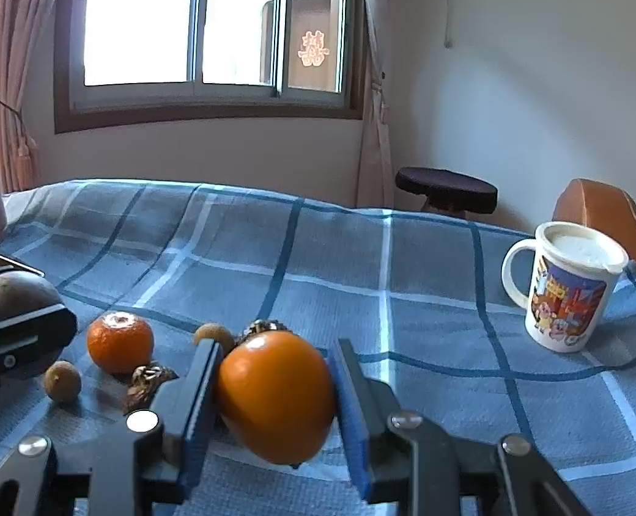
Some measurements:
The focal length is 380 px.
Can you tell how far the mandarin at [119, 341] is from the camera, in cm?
21.2
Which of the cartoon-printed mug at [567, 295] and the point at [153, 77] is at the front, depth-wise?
cartoon-printed mug at [567, 295]
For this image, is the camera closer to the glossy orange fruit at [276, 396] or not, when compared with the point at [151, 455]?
nope
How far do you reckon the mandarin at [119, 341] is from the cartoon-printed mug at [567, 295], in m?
0.346
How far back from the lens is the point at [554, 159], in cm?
195.2
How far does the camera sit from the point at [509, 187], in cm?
219.9
